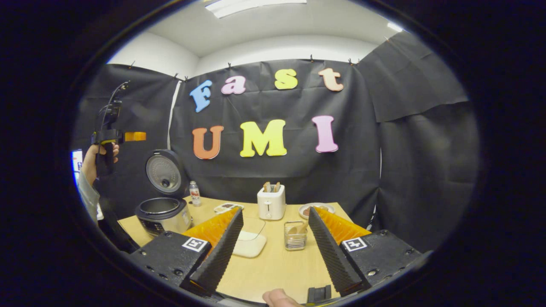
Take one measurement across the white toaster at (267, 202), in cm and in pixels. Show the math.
Physical size ≈ 14.4 cm
Edges: (257, 204), (285, 201)
Size in the image = √((285 - 257)² + (204 - 201)²) = 28 px
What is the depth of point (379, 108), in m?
0.818
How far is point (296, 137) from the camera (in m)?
1.005
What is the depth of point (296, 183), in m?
0.977
